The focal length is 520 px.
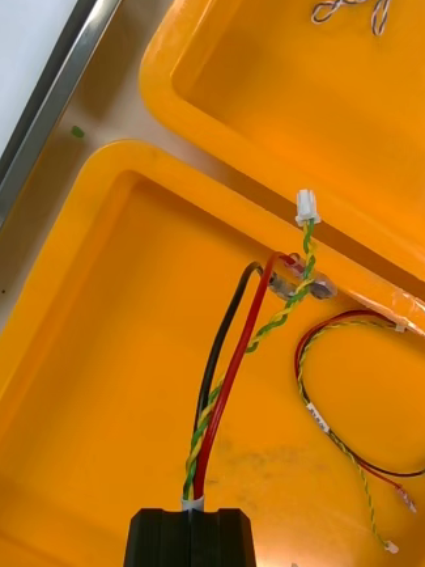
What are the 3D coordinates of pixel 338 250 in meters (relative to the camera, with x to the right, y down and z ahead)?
(0.064, -0.017, 0.265)

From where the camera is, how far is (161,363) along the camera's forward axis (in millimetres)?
334

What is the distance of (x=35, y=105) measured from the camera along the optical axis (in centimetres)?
29.7

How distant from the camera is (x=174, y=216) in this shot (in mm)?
315

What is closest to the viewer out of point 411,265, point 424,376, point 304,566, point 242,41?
point 411,265

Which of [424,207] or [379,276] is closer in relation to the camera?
[379,276]

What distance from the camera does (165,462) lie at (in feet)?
1.146

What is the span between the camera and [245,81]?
11.63 inches

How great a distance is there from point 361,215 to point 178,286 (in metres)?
0.123

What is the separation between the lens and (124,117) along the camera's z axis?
0.302 m

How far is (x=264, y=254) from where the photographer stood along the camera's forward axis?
12.64 inches

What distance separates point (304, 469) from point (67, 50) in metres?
0.303

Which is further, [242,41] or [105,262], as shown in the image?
[105,262]

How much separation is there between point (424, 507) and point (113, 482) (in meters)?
0.214

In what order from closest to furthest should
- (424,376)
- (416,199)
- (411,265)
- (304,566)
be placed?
(411,265), (416,199), (424,376), (304,566)

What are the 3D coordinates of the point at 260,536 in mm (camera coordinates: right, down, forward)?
(33, 176, 362)

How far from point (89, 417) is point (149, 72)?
22.0cm

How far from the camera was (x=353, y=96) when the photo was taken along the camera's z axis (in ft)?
0.978

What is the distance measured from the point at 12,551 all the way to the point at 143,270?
21.8cm

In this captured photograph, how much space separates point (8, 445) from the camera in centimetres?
34.5

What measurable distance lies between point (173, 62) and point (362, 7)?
5.01 inches

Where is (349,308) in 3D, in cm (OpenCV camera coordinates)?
(8.6, 1.6, 32.9)

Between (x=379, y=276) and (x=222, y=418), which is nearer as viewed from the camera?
(x=379, y=276)
